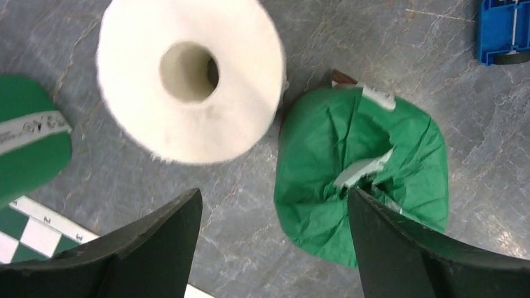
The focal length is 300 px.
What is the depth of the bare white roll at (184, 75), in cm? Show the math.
Real size ~ 11.0 cm
Opposite edges: (97, 75), (284, 75)
Size in the image = 284 - 97 = 187 px
Distance from the camera = focal length * real size / size in the image = 300 * 11.0 / 187 = 17.6 cm
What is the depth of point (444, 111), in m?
0.277
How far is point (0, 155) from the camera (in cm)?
21.7
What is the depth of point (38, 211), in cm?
31.8
